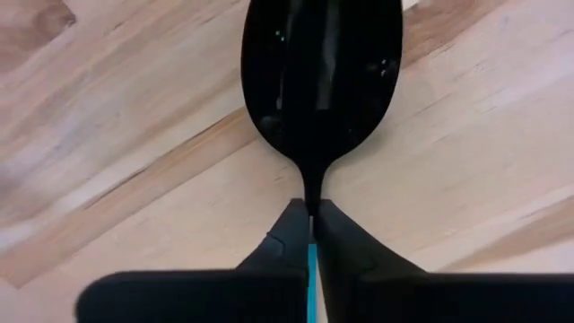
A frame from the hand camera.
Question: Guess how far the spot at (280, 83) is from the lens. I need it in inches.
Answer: 3.2 in

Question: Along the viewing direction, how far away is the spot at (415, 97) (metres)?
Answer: 0.084 m

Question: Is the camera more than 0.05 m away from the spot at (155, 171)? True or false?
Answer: true

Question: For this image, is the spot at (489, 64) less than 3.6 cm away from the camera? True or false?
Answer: false

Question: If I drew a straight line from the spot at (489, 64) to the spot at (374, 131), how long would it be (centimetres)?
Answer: 3.6 cm

